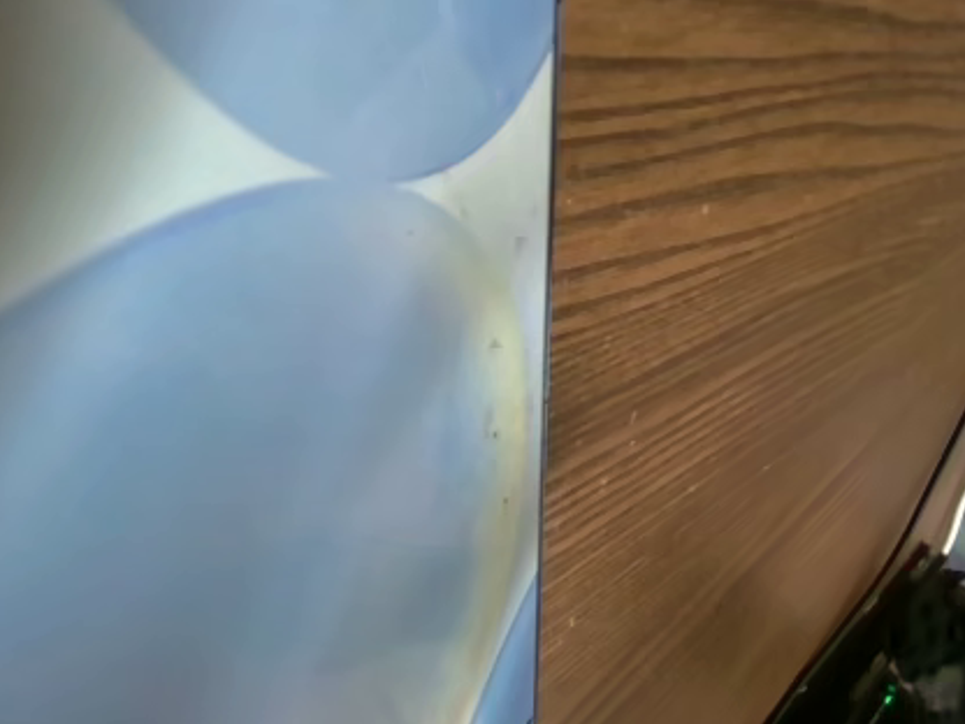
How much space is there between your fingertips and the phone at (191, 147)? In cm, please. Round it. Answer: 7 cm.
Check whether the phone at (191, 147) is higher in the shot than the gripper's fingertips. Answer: Yes.
